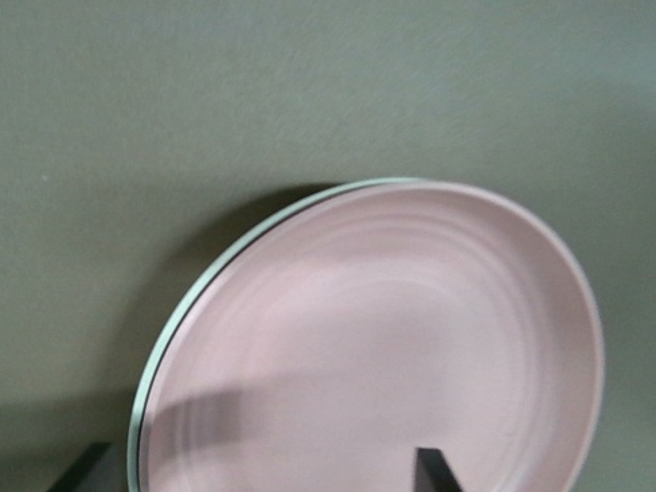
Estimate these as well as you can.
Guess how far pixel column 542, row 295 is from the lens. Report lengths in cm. 23.1 centimetres
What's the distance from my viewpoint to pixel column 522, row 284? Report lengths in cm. 22.8 centimetres
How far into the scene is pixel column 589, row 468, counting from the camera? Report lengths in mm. 300 millimetres
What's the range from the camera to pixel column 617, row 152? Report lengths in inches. 10.4 inches
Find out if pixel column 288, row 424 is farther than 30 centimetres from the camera no
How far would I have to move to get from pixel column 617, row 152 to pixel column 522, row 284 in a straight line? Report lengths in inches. 3.6 inches
